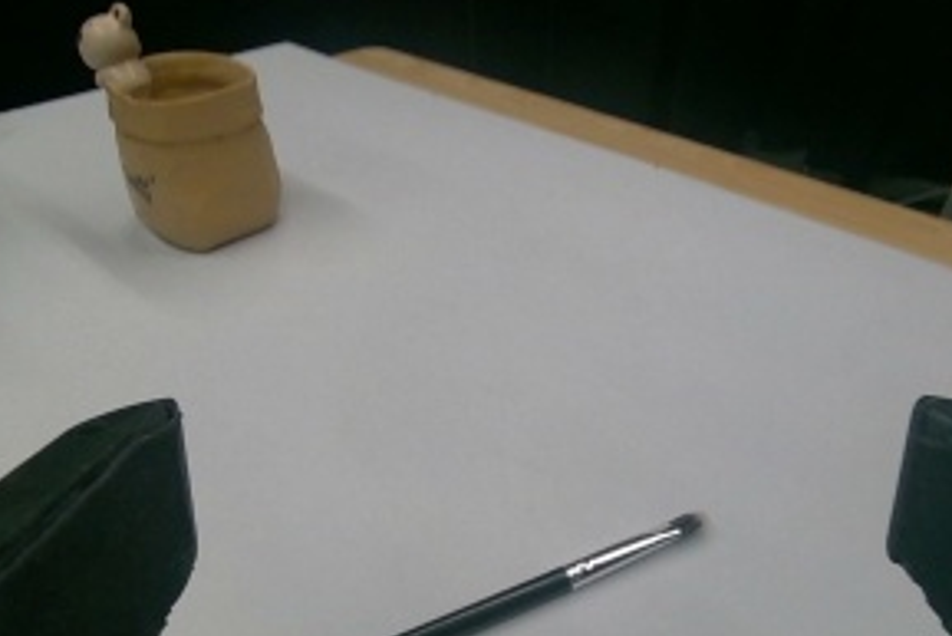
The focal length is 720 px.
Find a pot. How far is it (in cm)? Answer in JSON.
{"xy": [192, 146], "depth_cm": 33.2}
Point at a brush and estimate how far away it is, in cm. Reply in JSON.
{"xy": [459, 624], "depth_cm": 20.1}
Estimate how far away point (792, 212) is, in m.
0.40
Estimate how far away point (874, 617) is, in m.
0.21
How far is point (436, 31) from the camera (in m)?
1.52
